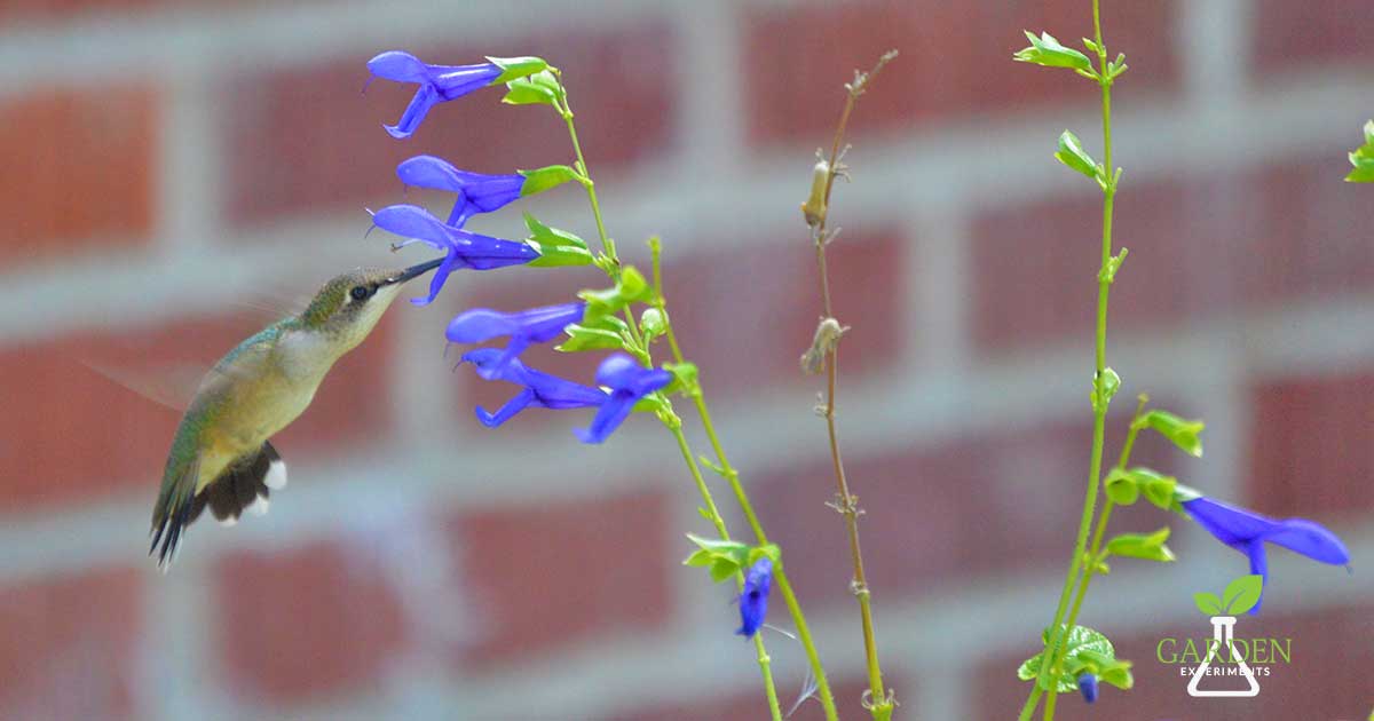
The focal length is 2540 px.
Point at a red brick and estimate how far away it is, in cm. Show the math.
Position in the image: (473, 132)
Edge pixels: (234, 157), (671, 82)
Apparent span = √((671 - 234)² + (157 - 82)²) = 443 px
True span ≈ 20.0 cm
Distance from the camera = focal length × true span / apparent span = 2540 × 20.0 / 443 = 114.7 cm
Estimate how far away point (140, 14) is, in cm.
115.3
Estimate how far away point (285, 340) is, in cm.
87.8
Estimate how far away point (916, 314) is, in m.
1.131
